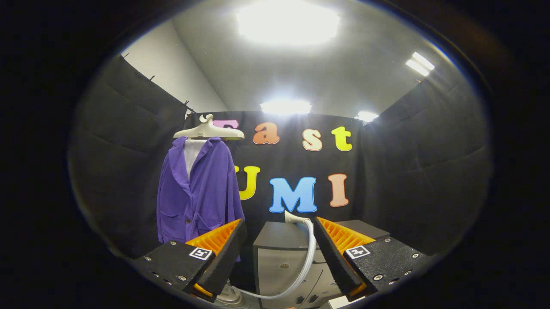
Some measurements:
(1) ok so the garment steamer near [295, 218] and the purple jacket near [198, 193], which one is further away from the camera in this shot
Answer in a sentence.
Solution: Seen from the camera, of the garment steamer near [295, 218] and the purple jacket near [198, 193] the further one is the garment steamer.
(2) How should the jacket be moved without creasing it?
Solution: Lift it by its hanger.
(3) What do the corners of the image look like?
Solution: They are black, because the view is limited to a rounded fisheye shape.
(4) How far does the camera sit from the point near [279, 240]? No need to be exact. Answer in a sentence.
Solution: In camera coordinates, the point near [279, 240] has a depth of 43cm.
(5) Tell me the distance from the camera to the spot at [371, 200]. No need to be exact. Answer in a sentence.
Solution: The distance from the camera to the spot at [371, 200] comes out to 82cm.
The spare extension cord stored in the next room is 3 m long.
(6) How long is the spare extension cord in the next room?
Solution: The spare extension cord is 3 m long.
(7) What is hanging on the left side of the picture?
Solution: It is a purple jacket on a white hanger.
